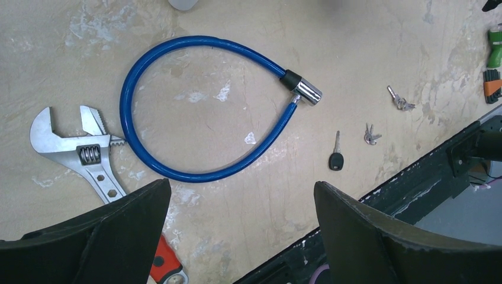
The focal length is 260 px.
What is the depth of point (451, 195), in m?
0.54
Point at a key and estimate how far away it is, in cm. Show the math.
Position in the image: (335, 163)
Endpoints: (336, 132), (336, 170)
Size in pixels = 170 - 132 = 38 px
Actual size ≈ 6.1 cm
Depth = focal length · actual size / size in pixels = 260 · 6.1 / 38 = 41.7 cm
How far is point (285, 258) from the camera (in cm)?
38.5
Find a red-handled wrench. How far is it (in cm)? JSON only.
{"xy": [80, 153], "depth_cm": 25.8}
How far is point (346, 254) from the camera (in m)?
0.10
